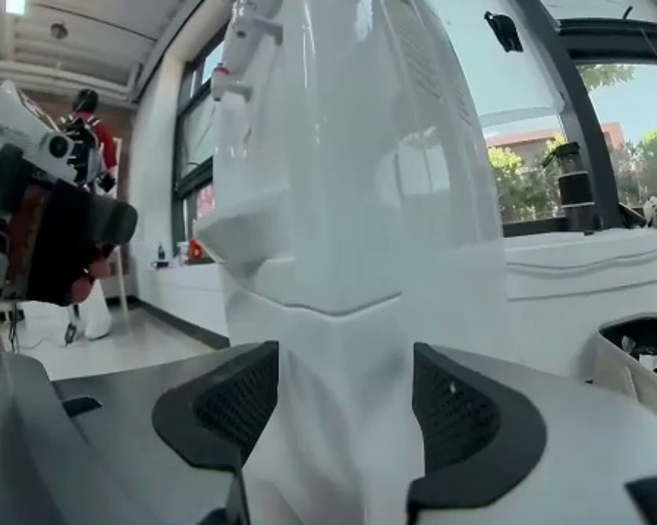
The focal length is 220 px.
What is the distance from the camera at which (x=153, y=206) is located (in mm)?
1625

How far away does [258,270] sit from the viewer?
12.4cm

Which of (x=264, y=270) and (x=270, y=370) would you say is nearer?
(x=270, y=370)

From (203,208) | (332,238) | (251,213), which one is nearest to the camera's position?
(332,238)

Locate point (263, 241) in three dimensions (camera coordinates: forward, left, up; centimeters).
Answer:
(11.1, 3.4, 1.1)

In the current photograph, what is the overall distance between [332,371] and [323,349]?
0.033 feet

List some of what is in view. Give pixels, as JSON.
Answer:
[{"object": "white sill", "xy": [593, 261]}]

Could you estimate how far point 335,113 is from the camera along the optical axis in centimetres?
8.8

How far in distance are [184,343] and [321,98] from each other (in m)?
1.284

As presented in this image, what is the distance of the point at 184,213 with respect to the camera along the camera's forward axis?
5.966 ft

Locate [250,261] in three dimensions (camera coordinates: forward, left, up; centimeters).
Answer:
(12.9, 4.6, 0.0)

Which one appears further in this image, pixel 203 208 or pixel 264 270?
pixel 203 208

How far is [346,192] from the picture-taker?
91mm

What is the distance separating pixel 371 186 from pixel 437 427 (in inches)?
4.08

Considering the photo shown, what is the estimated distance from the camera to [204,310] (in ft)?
3.178

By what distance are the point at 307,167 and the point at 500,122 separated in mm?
842

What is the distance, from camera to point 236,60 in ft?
0.748

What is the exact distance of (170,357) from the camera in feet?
2.884
